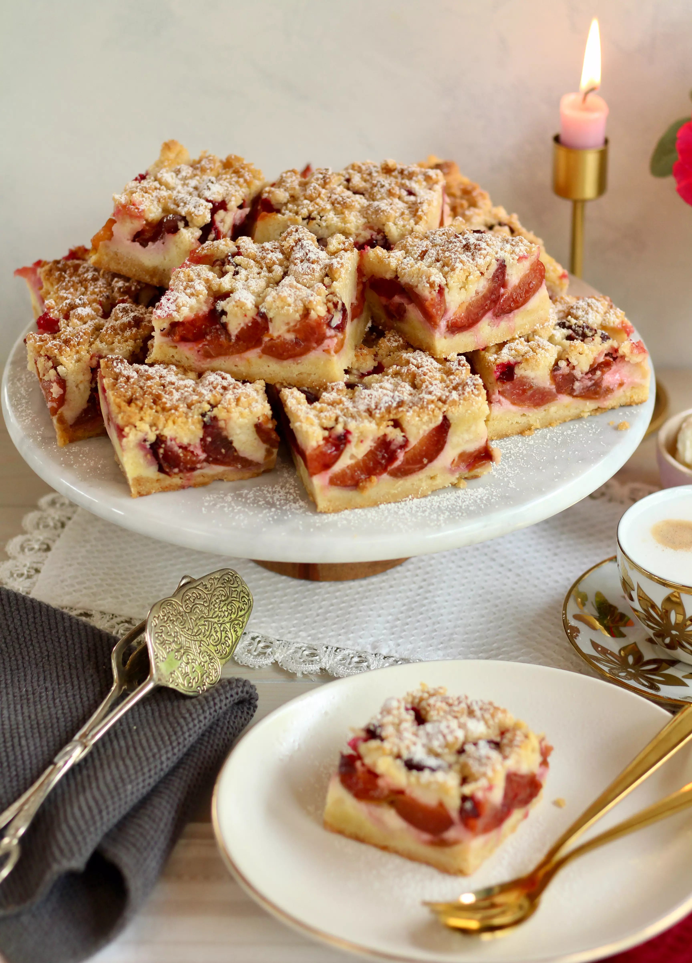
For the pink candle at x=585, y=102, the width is 2.4 centimeters.
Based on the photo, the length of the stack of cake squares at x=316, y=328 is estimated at 25.6 centimeters.
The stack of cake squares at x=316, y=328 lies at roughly 57.8 centimeters from the camera.
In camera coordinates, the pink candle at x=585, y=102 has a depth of 71.1 centimeters.
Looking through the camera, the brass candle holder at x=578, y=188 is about 73.3 centimeters away.
